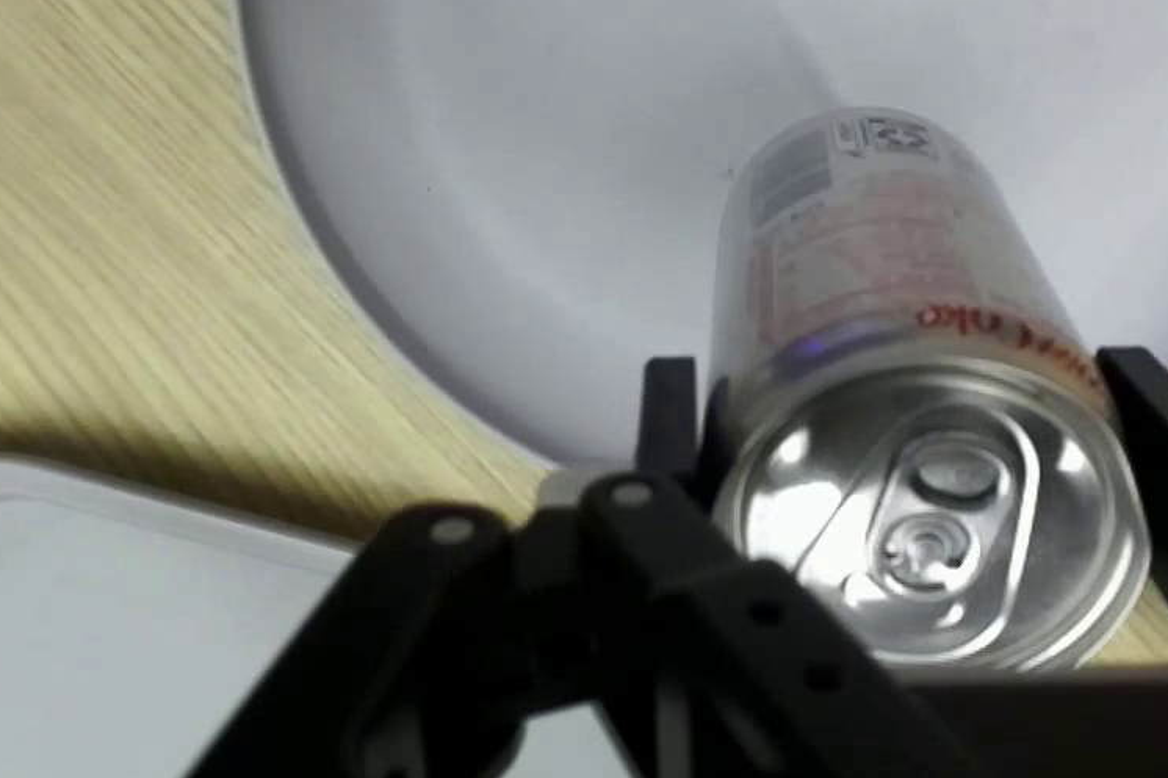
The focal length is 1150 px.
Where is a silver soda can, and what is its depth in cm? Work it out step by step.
Position in the image: (932, 489)
Endpoints: (716, 392), (1102, 384)
Span in the image = √((1102 − 716)² + (392 − 384)²) = 386 px
Physical span ≈ 4.8 cm
Depth = focal length × physical span / span in the image = 1150 × 4.8 / 386 = 14.3 cm
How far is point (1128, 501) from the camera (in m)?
0.140
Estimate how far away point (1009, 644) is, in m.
0.147
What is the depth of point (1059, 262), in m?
0.292
